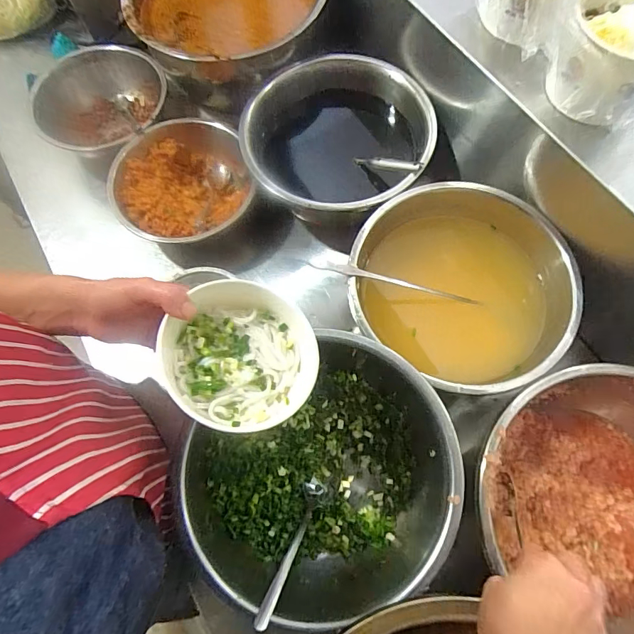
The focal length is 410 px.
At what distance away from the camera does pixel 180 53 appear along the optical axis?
0.597 meters

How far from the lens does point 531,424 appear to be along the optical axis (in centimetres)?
52.6

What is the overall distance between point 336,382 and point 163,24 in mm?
646

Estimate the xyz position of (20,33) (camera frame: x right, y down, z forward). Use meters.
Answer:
(-0.589, -0.565, 0.824)

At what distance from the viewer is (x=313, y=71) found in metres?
0.659

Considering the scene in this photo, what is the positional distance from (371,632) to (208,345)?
281 millimetres

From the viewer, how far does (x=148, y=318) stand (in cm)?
35.8

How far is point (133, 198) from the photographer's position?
0.616m

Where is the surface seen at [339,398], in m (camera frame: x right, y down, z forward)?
(0.028, 0.102, 0.518)

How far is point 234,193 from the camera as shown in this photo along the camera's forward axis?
67.6 centimetres

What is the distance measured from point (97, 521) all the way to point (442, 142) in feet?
2.205

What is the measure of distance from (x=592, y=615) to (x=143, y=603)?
0.959 feet

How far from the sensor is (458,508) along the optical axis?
40.8 cm

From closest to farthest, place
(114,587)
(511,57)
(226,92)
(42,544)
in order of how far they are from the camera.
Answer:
(42,544), (114,587), (511,57), (226,92)

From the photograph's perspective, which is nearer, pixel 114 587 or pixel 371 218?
pixel 114 587

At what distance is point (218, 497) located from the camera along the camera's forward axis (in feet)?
1.586

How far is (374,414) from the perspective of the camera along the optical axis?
0.524 m

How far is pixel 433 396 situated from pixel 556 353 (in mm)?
154

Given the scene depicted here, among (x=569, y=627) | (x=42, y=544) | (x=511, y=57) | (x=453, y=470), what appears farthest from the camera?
(x=511, y=57)

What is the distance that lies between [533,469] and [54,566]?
50.5 centimetres

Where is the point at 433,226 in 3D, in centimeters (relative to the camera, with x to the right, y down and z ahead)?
(17.1, -13.3, 60.8)

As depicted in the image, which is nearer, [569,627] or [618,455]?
[569,627]

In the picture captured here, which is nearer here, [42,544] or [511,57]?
[42,544]
